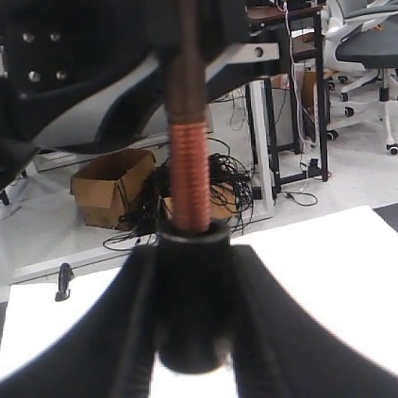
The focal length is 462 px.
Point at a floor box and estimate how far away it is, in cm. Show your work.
Position in the image: (112, 186)
Endpoints: (71, 188), (142, 188)
Size in pixels = 142 − 71 = 71 px
Actual size ≈ 32.5 cm
Distance = focal length × actual size / size in pixels = 462 × 32.5 / 71 = 211.5 cm
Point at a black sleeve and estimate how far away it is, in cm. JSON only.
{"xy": [192, 314], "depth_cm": 10.4}
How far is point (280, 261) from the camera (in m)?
0.692
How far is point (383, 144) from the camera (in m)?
2.396
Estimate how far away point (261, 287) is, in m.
0.093
